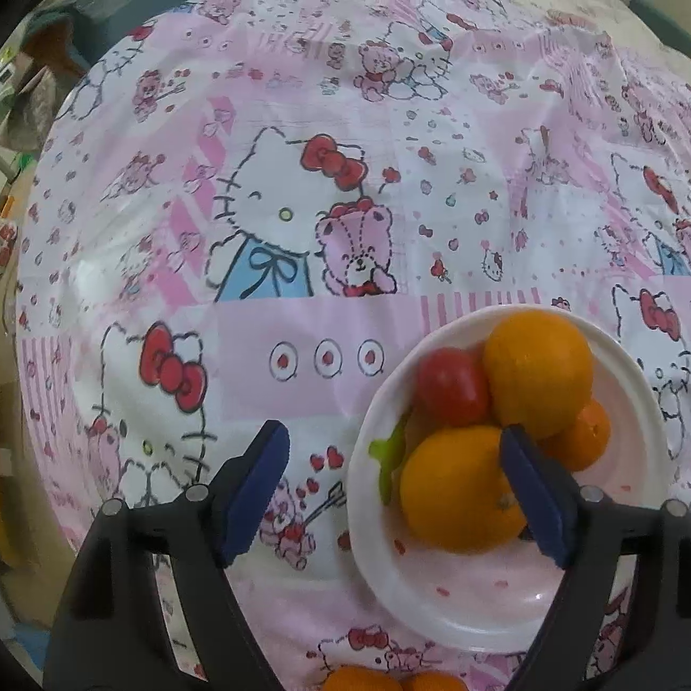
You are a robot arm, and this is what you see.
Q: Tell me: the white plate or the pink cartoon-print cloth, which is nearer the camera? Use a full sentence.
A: Of the pink cartoon-print cloth and the white plate, the one nearer the lens is the white plate.
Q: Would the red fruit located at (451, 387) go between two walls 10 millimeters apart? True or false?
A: false
